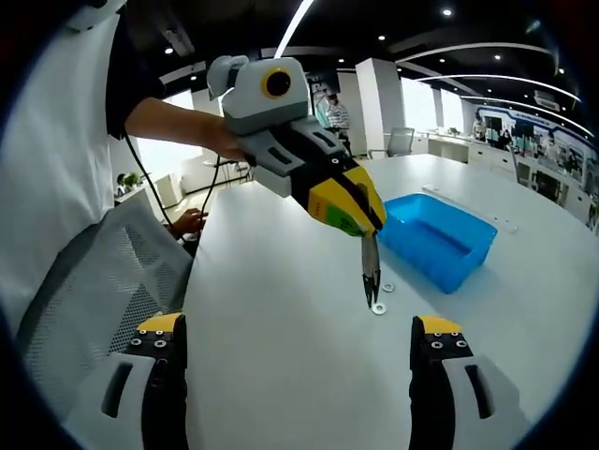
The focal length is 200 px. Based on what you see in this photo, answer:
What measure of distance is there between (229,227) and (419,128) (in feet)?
17.773

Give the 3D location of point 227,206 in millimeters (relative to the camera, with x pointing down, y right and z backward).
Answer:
(-65, -211, -543)

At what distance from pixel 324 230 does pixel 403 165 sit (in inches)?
23.70

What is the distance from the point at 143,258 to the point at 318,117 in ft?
6.509

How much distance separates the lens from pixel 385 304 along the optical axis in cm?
18.5

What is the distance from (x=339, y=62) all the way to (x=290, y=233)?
16.001 ft

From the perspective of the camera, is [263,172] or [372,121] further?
[372,121]

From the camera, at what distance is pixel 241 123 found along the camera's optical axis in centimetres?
14.2

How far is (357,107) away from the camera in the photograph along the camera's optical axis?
12.853 ft

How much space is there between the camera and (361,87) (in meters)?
3.451

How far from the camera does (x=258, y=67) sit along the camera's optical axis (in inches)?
4.39

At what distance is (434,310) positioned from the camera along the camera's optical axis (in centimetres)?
15.9

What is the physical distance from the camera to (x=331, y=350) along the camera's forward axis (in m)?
0.151

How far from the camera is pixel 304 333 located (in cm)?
17.2

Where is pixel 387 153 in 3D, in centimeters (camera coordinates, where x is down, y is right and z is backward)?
(-103.5, 118.6, -236.8)

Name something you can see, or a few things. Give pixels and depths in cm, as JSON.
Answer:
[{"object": "washer", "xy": [378, 307], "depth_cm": 18.3}]

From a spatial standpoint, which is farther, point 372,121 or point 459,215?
point 372,121

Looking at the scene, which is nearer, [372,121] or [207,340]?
[207,340]
